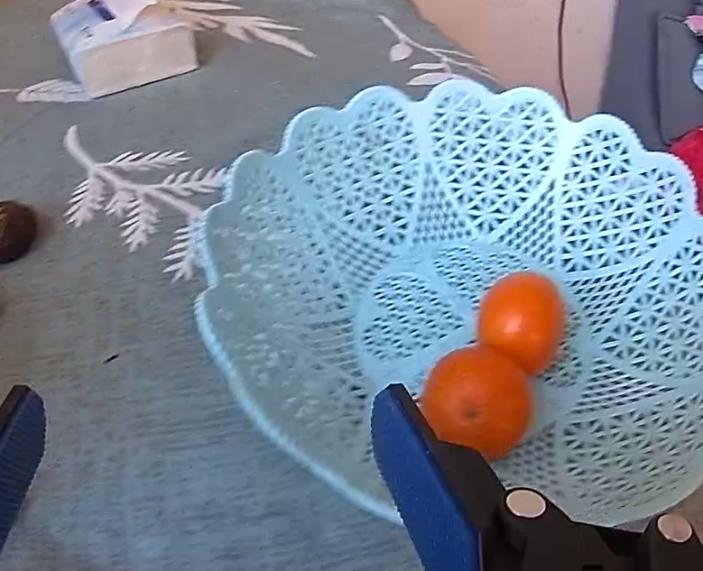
measured depth of the light blue lattice basket located at (553, 194)	26.4 centimeters
measured depth of the spot at pixel (441, 263)	26.0 centimeters
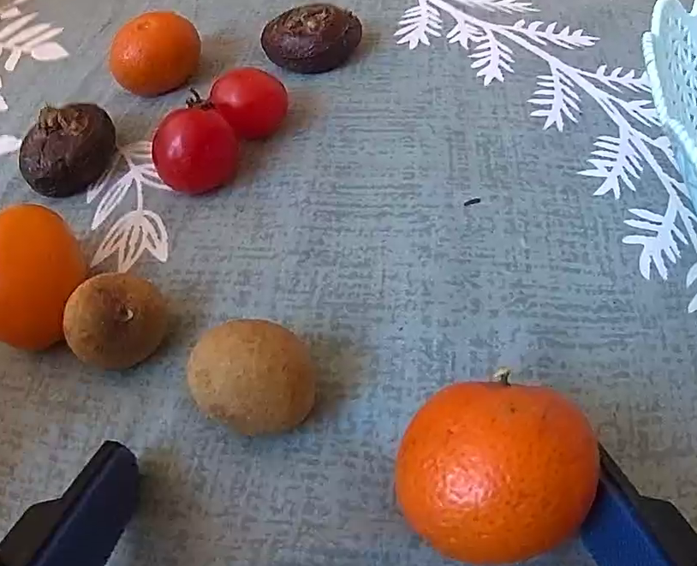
measured depth of the spot at pixel (127, 553)	10.0 centimeters
measured depth of the spot at pixel (75, 331)	12.0 centimeters
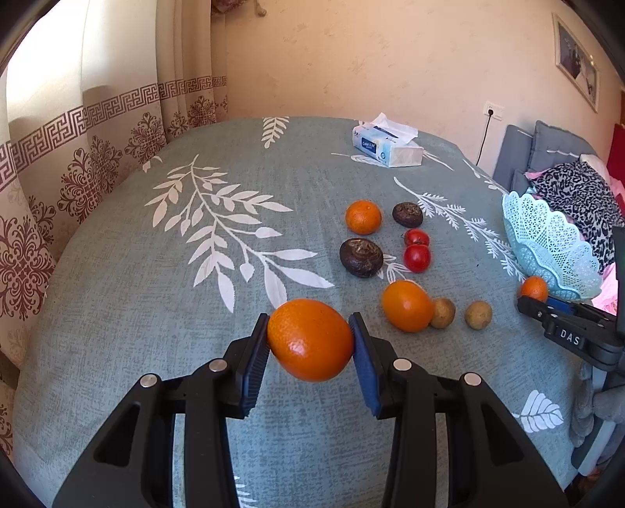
measured depth of the desk located at (116, 296)	17.7 centimeters
measured depth of the large orange located at (310, 339)	9.3 centimeters
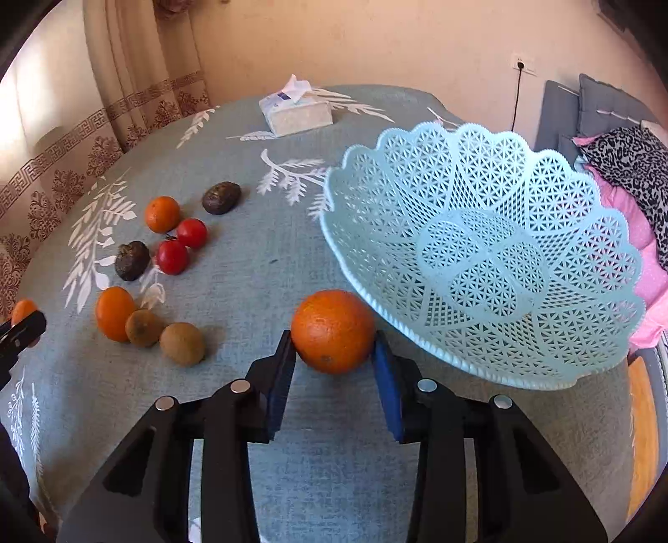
measured depth of the spot at pixel (282, 159)	28.3 centimeters
measured depth of the spot at pixel (424, 266)	16.5 centimeters
